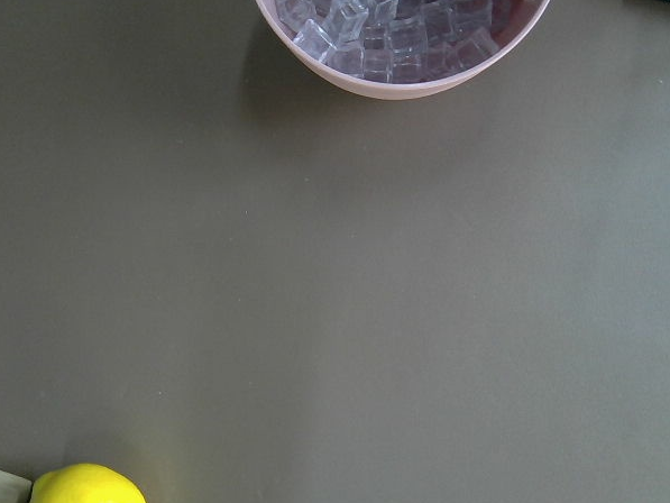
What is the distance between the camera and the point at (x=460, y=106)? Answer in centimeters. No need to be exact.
Roughly 41 centimeters.
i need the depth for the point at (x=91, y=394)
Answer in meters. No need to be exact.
Roughly 0.40 meters.
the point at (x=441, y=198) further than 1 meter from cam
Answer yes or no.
No.
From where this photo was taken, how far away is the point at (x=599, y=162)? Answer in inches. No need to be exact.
Roughly 16 inches.
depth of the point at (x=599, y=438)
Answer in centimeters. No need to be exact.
Roughly 39 centimeters.
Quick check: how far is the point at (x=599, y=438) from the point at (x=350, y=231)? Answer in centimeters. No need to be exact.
Roughly 24 centimeters.
